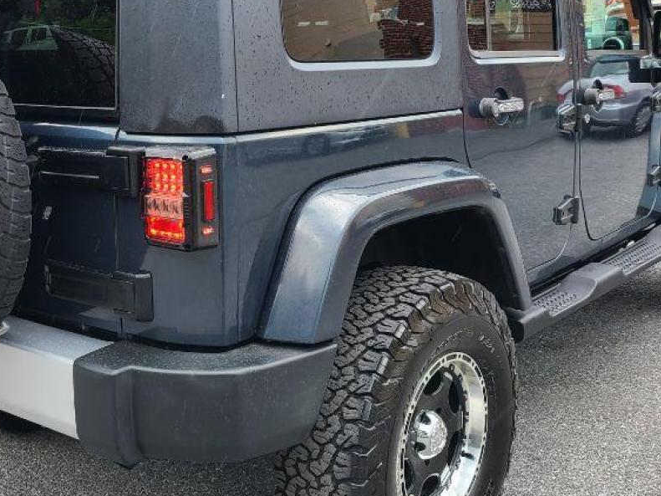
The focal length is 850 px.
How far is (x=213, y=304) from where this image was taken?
198 centimetres

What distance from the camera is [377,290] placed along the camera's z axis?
7.56 feet

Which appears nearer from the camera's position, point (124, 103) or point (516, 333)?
point (124, 103)

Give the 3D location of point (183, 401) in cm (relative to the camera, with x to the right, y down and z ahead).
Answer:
(-34, 35, 194)

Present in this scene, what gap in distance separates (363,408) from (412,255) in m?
0.79

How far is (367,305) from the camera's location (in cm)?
225

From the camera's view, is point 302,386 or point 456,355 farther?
point 456,355

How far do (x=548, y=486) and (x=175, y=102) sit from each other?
191 centimetres

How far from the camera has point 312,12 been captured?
2.15 m

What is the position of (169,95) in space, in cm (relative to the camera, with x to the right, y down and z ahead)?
(-37, -35, 192)

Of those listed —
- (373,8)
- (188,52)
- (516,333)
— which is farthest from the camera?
(516,333)

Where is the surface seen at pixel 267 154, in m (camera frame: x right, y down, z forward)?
(-0.15, -0.22, 2.01)

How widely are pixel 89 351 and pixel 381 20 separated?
1.20 m

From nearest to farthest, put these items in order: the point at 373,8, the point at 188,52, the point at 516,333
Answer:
the point at 188,52 → the point at 373,8 → the point at 516,333

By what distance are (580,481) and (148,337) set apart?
1712 mm

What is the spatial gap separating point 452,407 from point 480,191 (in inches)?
24.9

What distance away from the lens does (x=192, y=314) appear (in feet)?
6.55

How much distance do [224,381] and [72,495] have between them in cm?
130

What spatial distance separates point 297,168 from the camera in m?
2.10

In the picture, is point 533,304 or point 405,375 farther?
point 533,304

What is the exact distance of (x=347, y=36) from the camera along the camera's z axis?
226cm

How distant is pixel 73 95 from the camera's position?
2142 millimetres

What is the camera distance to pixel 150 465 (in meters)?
3.13
